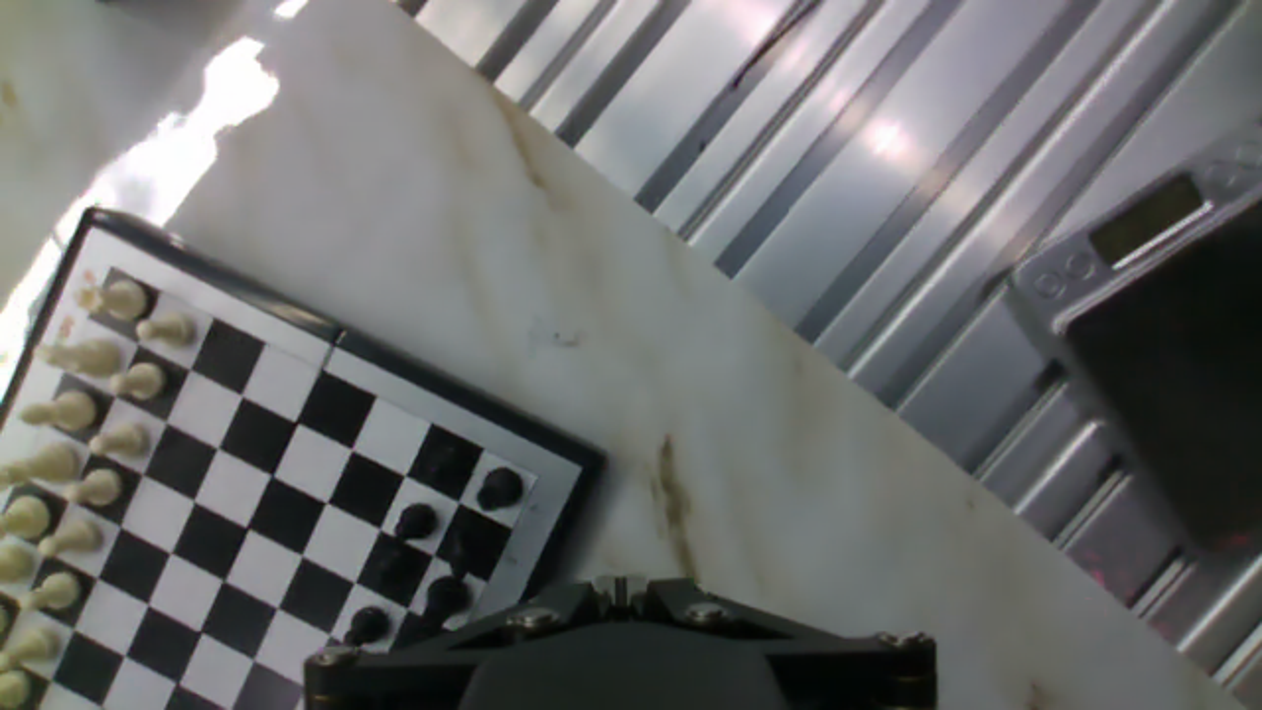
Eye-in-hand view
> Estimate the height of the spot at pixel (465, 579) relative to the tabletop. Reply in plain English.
Measured up from the tabletop, the spot at pixel (465, 579) is at 15 mm.
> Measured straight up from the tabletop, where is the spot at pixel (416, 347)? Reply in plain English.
Measured up from the tabletop, the spot at pixel (416, 347) is at 0 mm.
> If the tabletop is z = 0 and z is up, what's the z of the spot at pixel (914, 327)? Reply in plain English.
Measured up from the tabletop, the spot at pixel (914, 327) is at 0 mm.
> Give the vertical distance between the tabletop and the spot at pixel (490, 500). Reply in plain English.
Relative to the tabletop, the height of the spot at pixel (490, 500) is 19 mm.
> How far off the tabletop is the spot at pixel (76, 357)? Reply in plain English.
Relative to the tabletop, the height of the spot at pixel (76, 357) is 27 mm.
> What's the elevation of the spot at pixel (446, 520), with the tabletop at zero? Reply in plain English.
Measured up from the tabletop, the spot at pixel (446, 520) is at 15 mm.
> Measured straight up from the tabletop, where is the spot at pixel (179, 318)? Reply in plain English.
Relative to the tabletop, the height of the spot at pixel (179, 318) is 15 mm.
